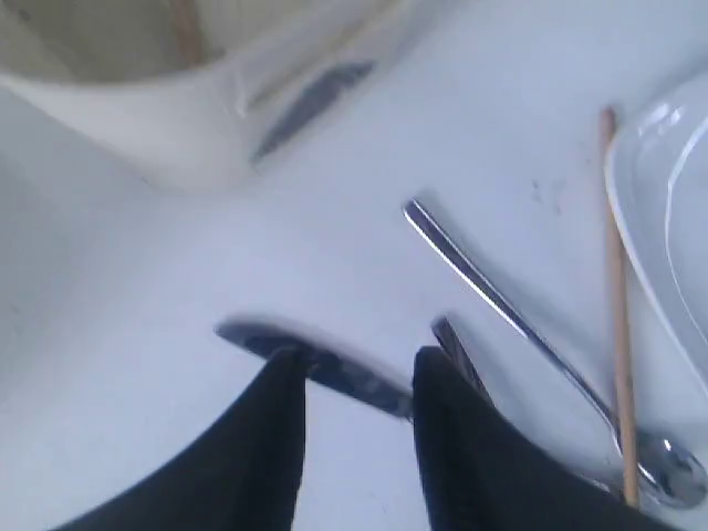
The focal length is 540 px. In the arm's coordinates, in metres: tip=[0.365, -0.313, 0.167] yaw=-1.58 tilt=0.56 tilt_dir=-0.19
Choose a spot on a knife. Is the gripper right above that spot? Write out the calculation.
Knife: pixel (343, 373)
Spot straight below the gripper: (321, 365)
Gap right in the image ~ 0.011 m
Gap up in the image ~ -0.003 m
Image right, in the arm's axes = (cos(yaw), sin(yaw)) = (cos(-1.58), sin(-1.58)) = (-0.009, -1.000)
Image up, in the arm's axes = (-sin(yaw), cos(yaw)) = (1.000, -0.009)
Move = gap right * image right + gap up * image up = 0.011 * (-0.009, -1.000) + (-0.003) * (1.000, -0.009) = (-0.003, -0.011) m
Goal = tip + move = (0.365, -0.313) + (-0.003, -0.011) = (0.362, -0.324) m
Distance to move = sqrt((-0.003)**2 + (-0.011)**2) = 0.011 m
Lined up (within 0.02 m)? 0.011 < 0.02, so yes
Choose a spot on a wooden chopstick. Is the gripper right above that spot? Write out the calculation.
Wooden chopstick: pixel (608, 121)
Spot straight below the gripper: (321, 365)
Gap right in the image ~ 0.151 m
Gap up in the image ~ 0.128 m
Image right, in the arm's axes = (cos(yaw), sin(yaw)) = (cos(-1.58), sin(-1.58)) = (-0.009, -1.000)
Image up, in the arm's axes = (-sin(yaw), cos(yaw)) = (1.000, -0.009)
Move = gap right * image right + gap up * image up = 0.151 * (-0.009, -1.000) + 0.128 * (1.000, -0.009) = (0.127, -0.152) m
Goal = tip + move = (0.365, -0.313) + (0.127, -0.152) = (0.492, -0.465) m
Distance to move = sqrt(0.127**2 + (-0.152)**2) = 0.198 m
Lined up (within 0.02 m)? 0.198 >= 0.02, so no
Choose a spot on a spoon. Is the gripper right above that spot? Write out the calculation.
Spoon: pixel (675, 478)
Spot straight below the gripper: (321, 365)
Gap right in the image ~ 0.155 m
Gap up in the image ~ -0.047 m
Image right, in the arm's axes = (cos(yaw), sin(yaw)) = (cos(-1.58), sin(-1.58)) = (-0.009, -1.000)
Image up, in the arm's axes = (-sin(yaw), cos(yaw)) = (1.000, -0.009)
Move = gap right * image right + gap up * image up = 0.155 * (-0.009, -1.000) + (-0.047) * (1.000, -0.009) = (-0.048, -0.155) m
Goal = tip + move = (0.365, -0.313) + (-0.048, -0.155) = (0.317, -0.468) m
Distance to move = sqrt((-0.048)**2 + (-0.155)**2) = 0.162 m
Lined up (within 0.02 m)? 0.162 >= 0.02, so no
